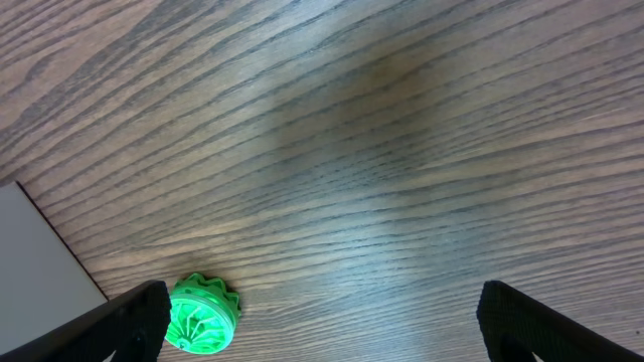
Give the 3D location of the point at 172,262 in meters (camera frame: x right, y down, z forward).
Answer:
(-0.099, 0.056, 0.219)

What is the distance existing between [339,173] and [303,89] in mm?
48

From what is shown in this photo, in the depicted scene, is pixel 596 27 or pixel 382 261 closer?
pixel 596 27

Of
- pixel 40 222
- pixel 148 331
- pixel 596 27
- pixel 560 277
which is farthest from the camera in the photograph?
pixel 40 222

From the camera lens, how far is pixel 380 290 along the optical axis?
208 millimetres

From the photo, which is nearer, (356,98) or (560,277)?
(356,98)

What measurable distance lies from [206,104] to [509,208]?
170 millimetres

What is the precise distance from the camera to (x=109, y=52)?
16.4 cm

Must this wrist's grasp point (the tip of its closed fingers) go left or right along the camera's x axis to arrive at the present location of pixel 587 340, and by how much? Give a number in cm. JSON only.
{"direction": "right", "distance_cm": 5.0}

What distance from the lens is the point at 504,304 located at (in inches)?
3.22

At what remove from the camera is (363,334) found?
8.90 inches

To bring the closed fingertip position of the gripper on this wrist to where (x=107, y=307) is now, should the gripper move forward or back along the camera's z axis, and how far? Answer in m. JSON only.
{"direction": "back", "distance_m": 0.021}

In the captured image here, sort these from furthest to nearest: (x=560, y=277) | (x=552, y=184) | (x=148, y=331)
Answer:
1. (x=560, y=277)
2. (x=552, y=184)
3. (x=148, y=331)

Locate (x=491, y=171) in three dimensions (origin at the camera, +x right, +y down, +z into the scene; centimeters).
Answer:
(8.8, -0.4, 16.6)

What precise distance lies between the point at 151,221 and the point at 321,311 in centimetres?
12.6

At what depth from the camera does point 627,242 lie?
0.174 metres

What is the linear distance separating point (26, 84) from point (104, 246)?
108 millimetres

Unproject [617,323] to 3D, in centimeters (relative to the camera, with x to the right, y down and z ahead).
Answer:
(18.1, 8.7, 19.7)

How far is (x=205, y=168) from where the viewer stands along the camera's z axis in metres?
0.186

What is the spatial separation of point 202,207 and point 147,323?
11.8cm

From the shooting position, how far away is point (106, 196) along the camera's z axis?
20.2cm

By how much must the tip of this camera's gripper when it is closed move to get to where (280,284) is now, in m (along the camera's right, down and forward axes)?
(-0.026, 0.034, 0.121)

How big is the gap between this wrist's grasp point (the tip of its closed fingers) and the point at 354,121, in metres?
0.096

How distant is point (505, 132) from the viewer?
158 mm

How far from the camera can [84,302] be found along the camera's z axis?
0.224m

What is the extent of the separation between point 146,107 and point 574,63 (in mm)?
207
